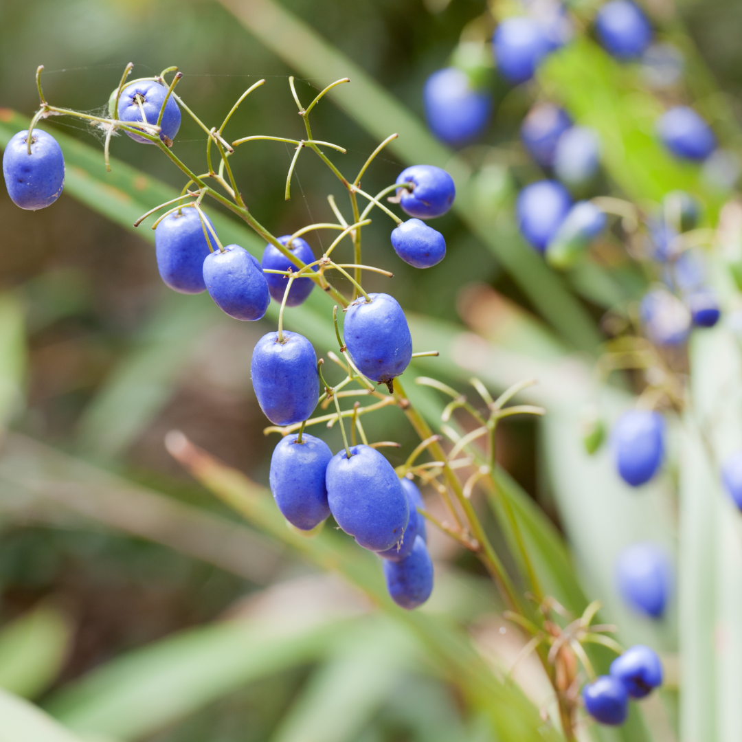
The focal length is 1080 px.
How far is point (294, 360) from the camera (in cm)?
14.6
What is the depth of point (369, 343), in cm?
14.4
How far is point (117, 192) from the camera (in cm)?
19.2
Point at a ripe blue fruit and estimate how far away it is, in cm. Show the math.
Location: (367, 498)
Opposite edges: (343, 448), (389, 547)
Span in pixels = √((389 - 343)² + (547 - 448)²) = 109 px
True span ≈ 1.5 cm
Depth = focal length · true span / span in pixels = 1080 · 1.5 / 109 = 14.9 cm
